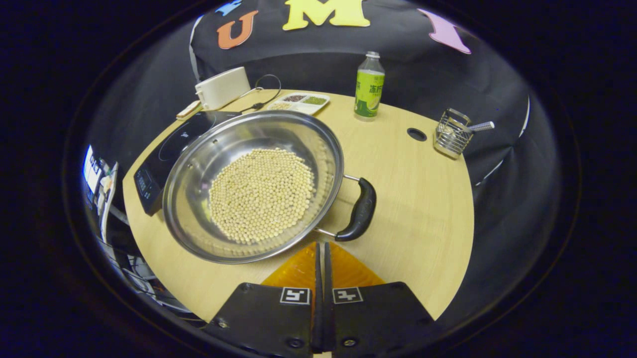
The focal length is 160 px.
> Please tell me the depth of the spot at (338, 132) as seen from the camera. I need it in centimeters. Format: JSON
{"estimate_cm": 34.9}
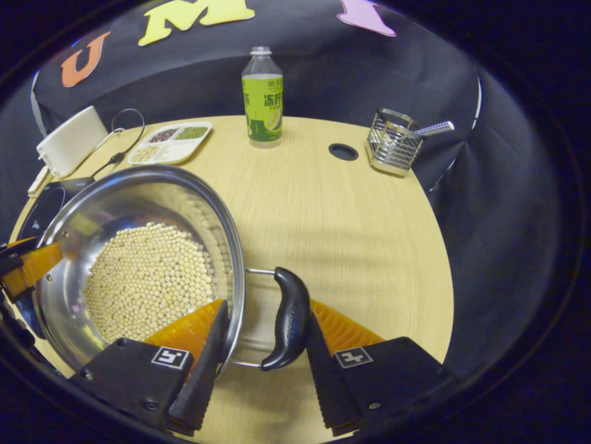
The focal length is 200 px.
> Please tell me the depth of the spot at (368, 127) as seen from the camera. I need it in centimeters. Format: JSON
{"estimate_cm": 54.0}
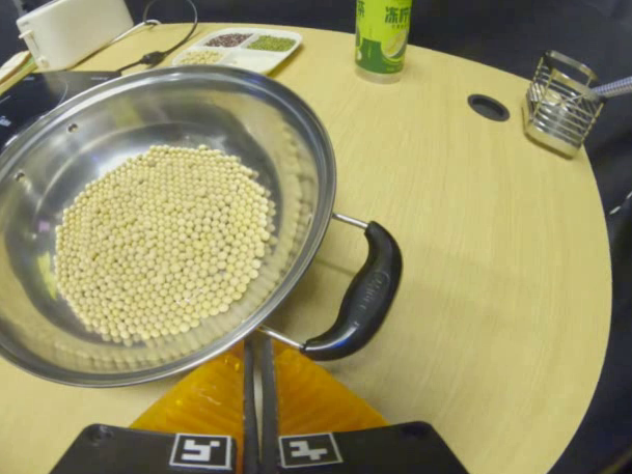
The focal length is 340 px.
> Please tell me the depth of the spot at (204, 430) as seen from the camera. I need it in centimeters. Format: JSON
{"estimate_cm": 7.8}
